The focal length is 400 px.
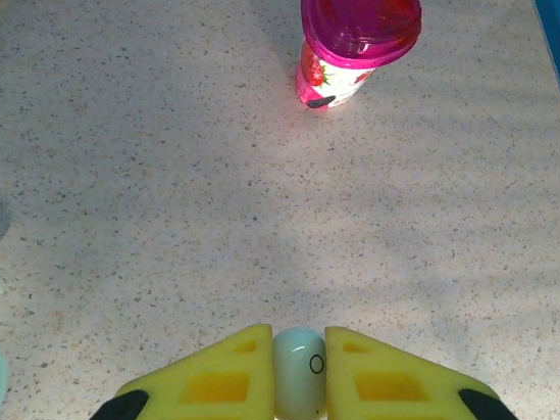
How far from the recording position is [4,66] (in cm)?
32.9

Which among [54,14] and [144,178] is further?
[54,14]

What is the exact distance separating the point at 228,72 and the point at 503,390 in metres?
0.380

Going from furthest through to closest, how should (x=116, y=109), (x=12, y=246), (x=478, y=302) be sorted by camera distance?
1. (x=478, y=302)
2. (x=116, y=109)
3. (x=12, y=246)

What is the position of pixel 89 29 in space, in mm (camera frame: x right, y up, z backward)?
(-170, 161, -355)

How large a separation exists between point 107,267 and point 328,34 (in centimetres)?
23.8

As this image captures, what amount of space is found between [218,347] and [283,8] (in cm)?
40.7

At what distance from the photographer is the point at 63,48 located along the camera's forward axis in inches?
13.58

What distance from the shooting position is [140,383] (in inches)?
2.66

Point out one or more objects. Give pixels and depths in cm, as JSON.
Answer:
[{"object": "table", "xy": [171, 155], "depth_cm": 34.0}, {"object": "earbud", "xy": [299, 375], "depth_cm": 8.6}]

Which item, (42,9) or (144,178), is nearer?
(144,178)

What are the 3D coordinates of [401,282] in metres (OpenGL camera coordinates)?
(0.108, -0.065, -0.354)

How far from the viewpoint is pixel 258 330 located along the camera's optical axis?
87mm

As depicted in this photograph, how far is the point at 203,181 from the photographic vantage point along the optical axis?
33.9 centimetres

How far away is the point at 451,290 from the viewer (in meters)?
0.362

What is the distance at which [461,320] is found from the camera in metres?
0.356

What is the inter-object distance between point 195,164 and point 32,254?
0.452ft

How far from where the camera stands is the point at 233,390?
0.239 ft
